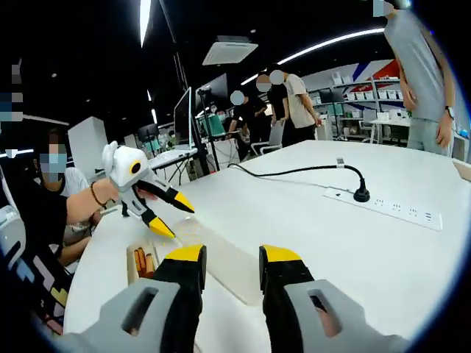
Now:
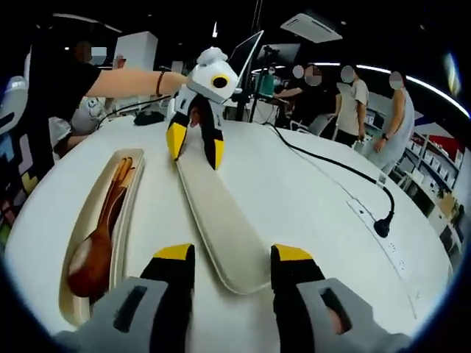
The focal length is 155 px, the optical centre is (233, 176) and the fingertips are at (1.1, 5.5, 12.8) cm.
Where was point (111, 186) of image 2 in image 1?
[140, 275]
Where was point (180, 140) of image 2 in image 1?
[164, 227]
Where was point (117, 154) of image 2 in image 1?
[129, 249]
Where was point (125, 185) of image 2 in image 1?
[151, 270]
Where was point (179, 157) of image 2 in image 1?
[175, 235]
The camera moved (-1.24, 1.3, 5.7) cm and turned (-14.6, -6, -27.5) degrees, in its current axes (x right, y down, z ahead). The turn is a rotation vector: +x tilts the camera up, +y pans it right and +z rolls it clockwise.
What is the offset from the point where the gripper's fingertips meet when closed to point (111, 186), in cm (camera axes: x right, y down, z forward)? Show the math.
Same point in image 1: (140, 275)
Lens distortion: too large to triangulate
Estimated depth ≈ 14.7 cm
Right of the camera ≈ -15.1 cm
Down from the camera ≈ 1.3 cm
From the fingertips = (right, down, depth) - fingertips = (-15.1, 1.3, 14.7) - (1.1, 5.5, 12.8) = (-16.2, -4.2, 1.9) cm
Would closing now pinch that exact spot? no
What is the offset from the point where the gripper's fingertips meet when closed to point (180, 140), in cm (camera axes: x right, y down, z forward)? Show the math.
Same point in image 1: (164, 227)
Lens distortion: too large to triangulate
Estimated depth ≈ 19.2 cm
Right of the camera ≈ -7.0 cm
Down from the camera ≈ -4.6 cm
From the fingertips = (right, down, depth) - fingertips = (-7.0, -4.6, 19.2) - (1.1, 5.5, 12.8) = (-8.1, -10.1, 6.4) cm
Would closing now pinch that exact spot? no
